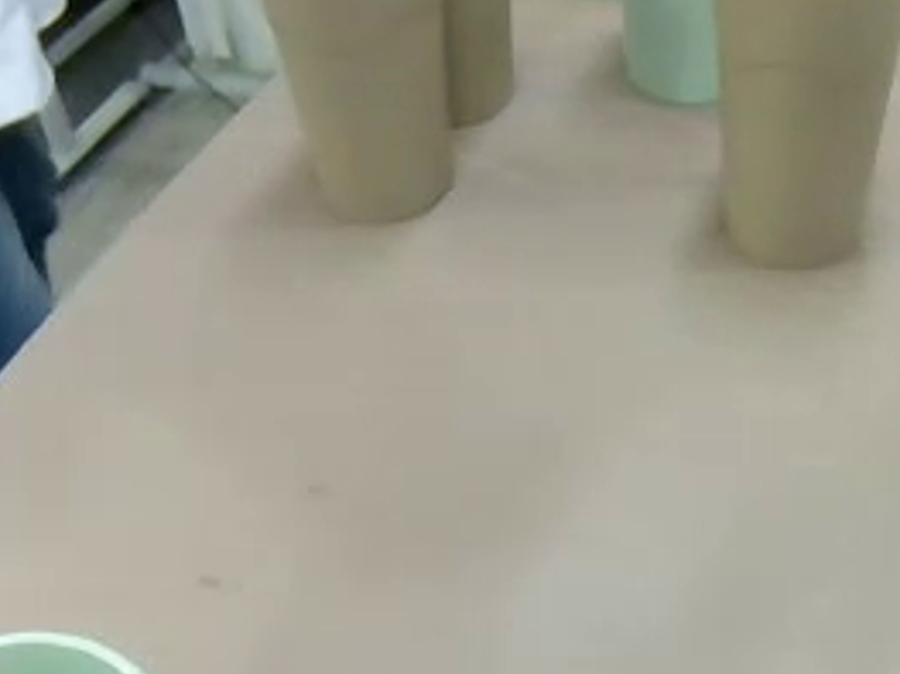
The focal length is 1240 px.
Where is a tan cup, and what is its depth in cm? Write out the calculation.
Location: (785, 131)
Endpoints: (723, 78), (891, 78)
Span in the image = 891 - 723 = 168 px
Physical span ≈ 7.0 cm
Depth = focal length · physical span / span in the image = 1240 · 7.0 / 168 = 51.7 cm
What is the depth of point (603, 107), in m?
0.662
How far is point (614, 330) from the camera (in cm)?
54.9
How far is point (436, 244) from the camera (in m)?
0.592
